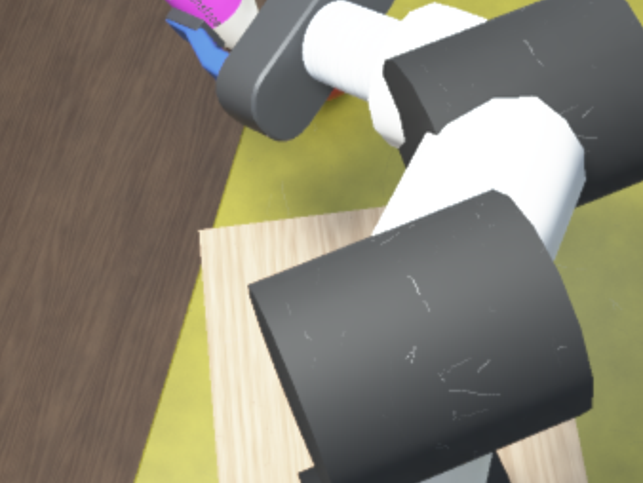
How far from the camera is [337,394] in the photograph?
0.516 meters

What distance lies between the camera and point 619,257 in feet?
3.436

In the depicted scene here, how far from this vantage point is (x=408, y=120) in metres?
0.675

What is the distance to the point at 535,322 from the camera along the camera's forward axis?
0.525 m

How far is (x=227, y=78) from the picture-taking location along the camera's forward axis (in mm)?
763

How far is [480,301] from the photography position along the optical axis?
0.524m

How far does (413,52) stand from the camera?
66.2 cm

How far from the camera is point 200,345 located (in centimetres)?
103.9
